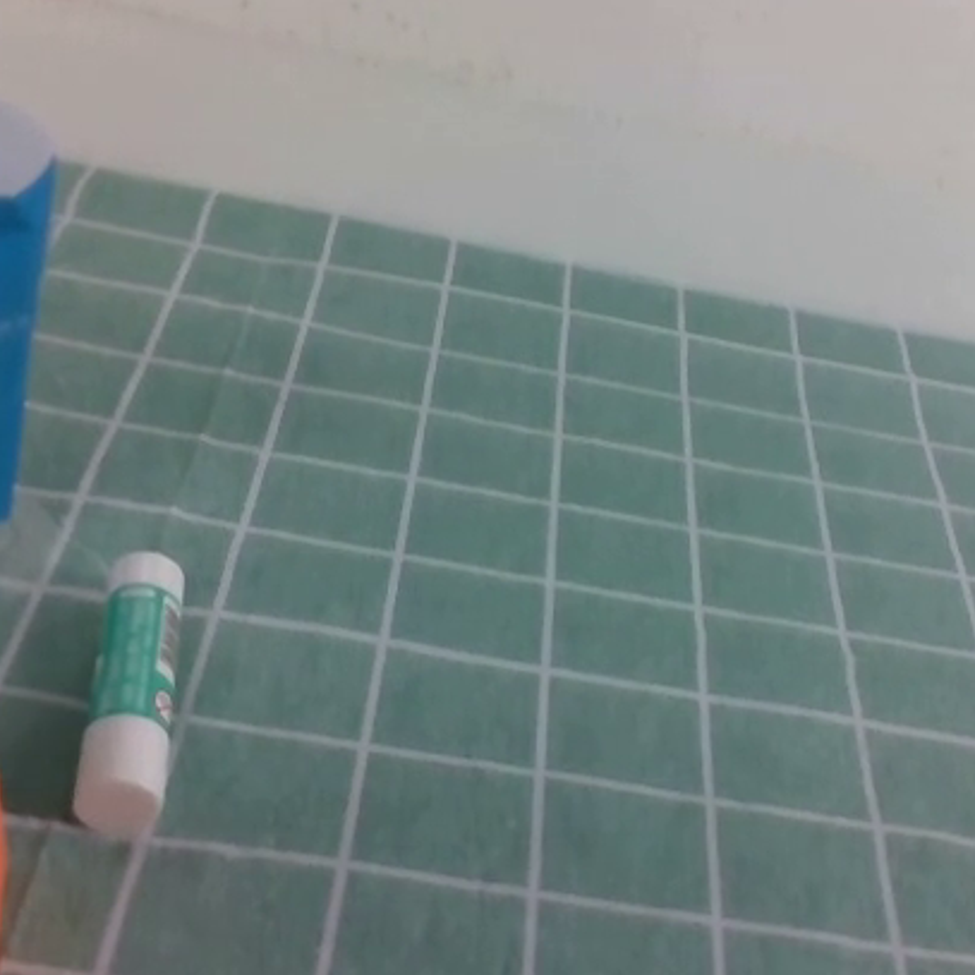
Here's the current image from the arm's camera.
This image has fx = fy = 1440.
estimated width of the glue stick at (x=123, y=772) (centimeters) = 2.0
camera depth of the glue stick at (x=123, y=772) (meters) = 0.349
